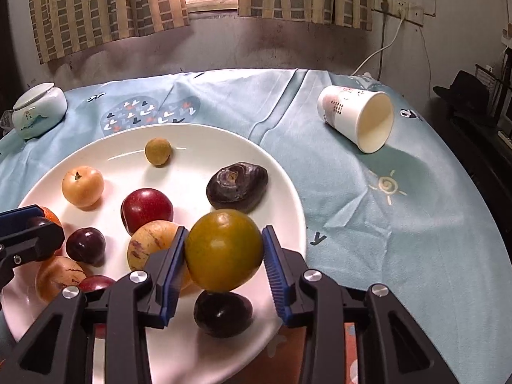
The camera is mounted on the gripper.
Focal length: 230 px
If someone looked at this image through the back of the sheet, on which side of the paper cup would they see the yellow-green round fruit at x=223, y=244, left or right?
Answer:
right
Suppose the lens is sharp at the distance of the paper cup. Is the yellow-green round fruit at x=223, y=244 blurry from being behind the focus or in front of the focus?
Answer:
in front of the focus
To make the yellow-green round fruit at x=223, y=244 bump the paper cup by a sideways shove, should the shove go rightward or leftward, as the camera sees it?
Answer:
rightward
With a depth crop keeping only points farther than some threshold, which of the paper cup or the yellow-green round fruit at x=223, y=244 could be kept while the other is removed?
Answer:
the paper cup
